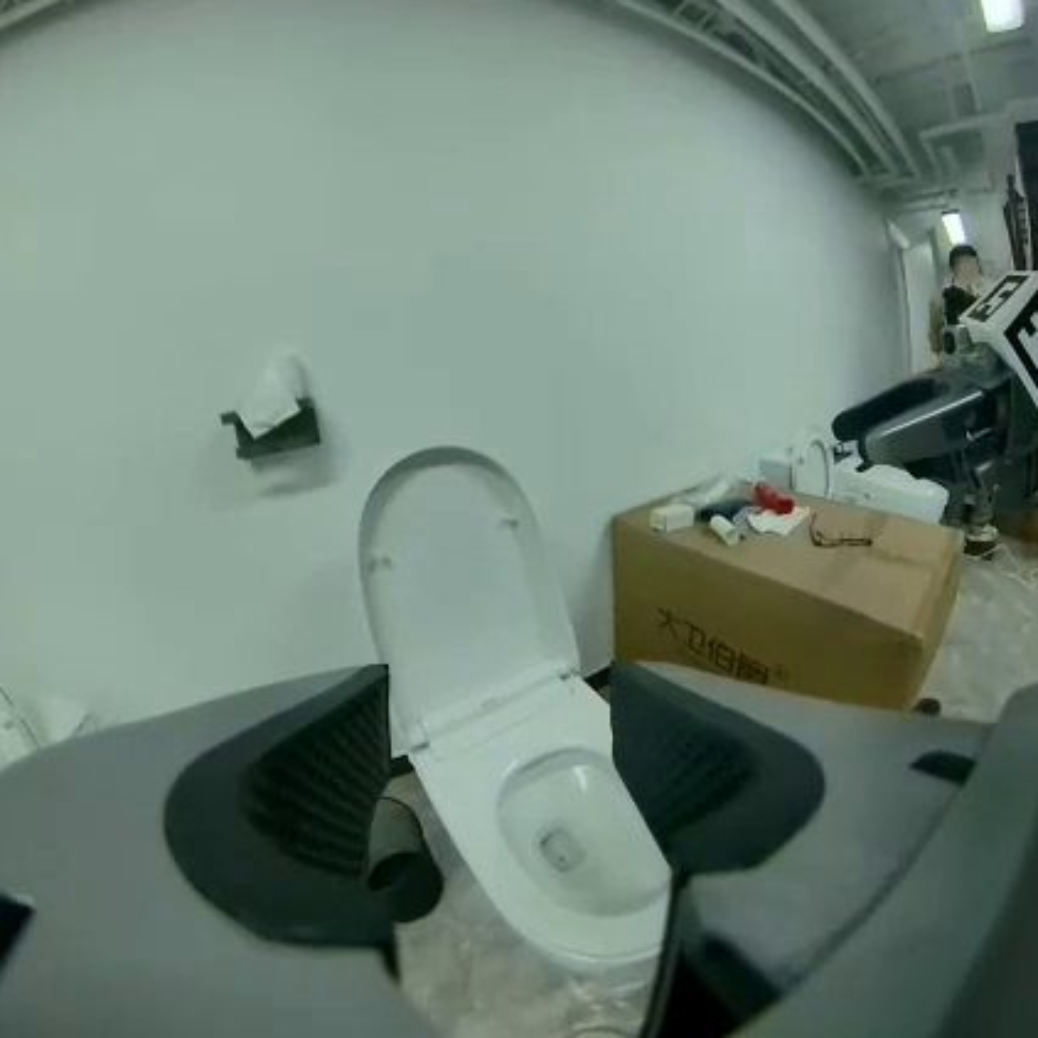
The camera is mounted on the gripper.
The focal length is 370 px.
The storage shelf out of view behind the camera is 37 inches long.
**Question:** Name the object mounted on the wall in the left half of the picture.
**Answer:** It is a dark holder with white tissue paper on it.

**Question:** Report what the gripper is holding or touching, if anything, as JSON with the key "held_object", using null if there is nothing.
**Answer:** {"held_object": null}

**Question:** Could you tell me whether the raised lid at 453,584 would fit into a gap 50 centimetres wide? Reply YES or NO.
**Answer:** YES

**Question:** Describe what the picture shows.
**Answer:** A wrist or gripper camera looks past two open dark jaws at a white toilet with its lid up against a pale wall, with a tissue holder on the wall, a cardboard box topped with small items on the right, and a person and robotic equipment in the background.

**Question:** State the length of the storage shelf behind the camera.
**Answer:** The storage shelf is 37 inches long.

